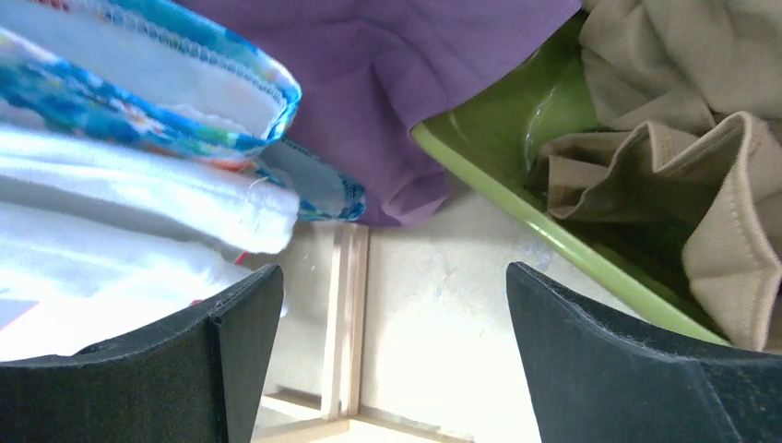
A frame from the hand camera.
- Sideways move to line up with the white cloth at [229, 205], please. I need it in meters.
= 0.057 to the left
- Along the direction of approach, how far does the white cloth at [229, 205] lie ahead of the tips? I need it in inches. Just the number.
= 0.4
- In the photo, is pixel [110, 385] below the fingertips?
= yes
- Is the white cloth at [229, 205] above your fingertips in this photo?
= yes
